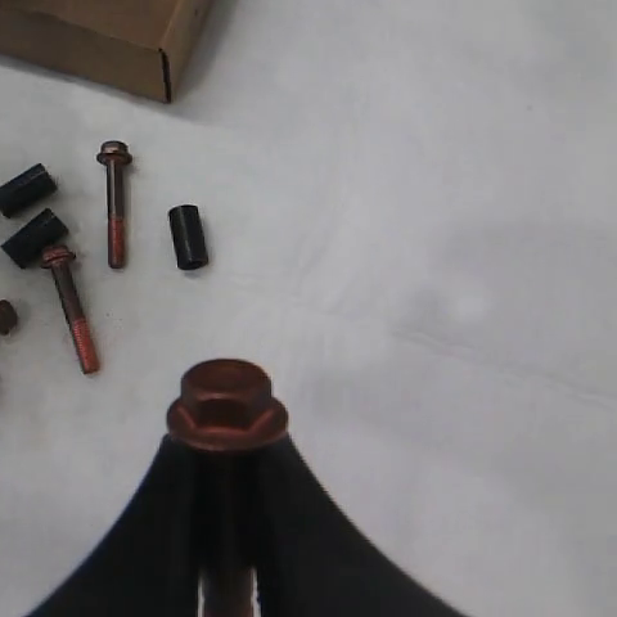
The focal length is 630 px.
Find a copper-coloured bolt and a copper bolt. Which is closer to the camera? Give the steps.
Copper-coloured bolt: pixel (225, 410), depth: about 10.0 cm
Copper bolt: pixel (57, 257), depth: about 34.7 cm
Comparison: 10.0 < 34.7
Closer: copper-coloured bolt
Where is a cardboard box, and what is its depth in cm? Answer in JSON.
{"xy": [131, 45], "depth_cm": 34.8}
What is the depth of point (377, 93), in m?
0.384
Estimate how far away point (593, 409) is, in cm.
33.6
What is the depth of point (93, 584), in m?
0.071
